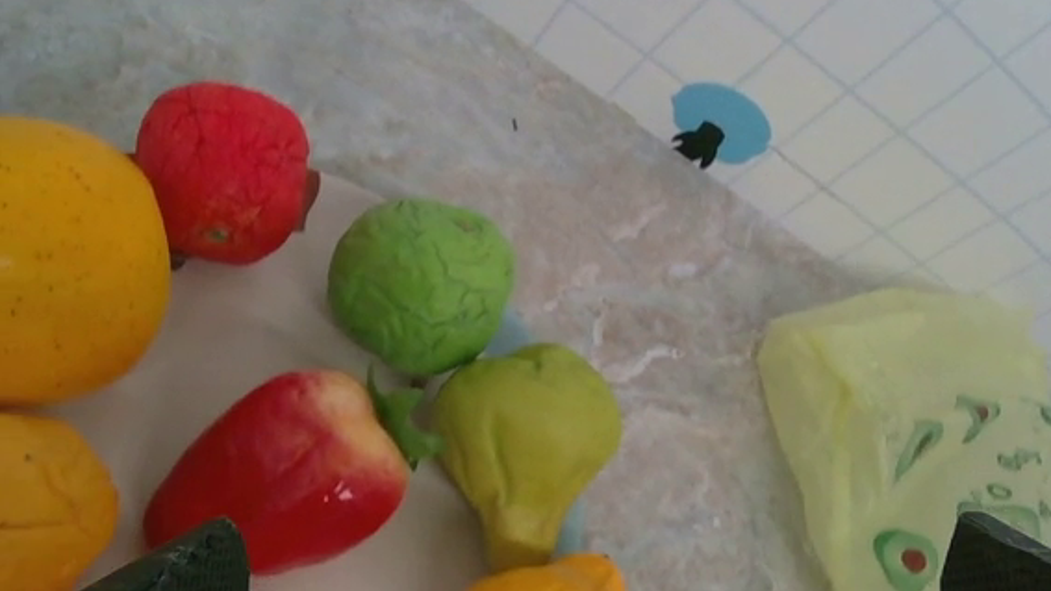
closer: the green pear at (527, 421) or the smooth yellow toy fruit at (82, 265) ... The smooth yellow toy fruit.
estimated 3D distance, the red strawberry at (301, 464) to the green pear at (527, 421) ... 7.7 centimeters.
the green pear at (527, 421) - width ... 6.7 centimeters.
